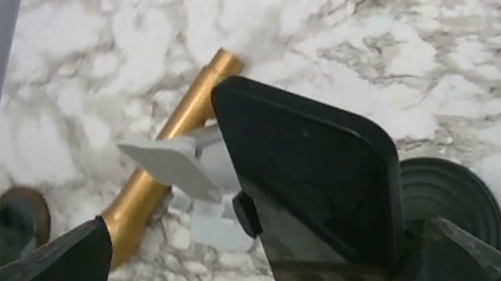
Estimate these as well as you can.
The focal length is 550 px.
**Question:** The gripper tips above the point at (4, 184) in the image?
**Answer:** No.

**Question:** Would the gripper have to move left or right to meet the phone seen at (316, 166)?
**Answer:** It's right for the phone seen at (316, 166).

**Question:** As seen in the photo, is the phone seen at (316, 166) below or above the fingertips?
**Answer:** The phone seen at (316, 166) appears above the fingertips in the photo.

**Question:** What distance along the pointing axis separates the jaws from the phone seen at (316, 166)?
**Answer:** About 31 mm along the axis.

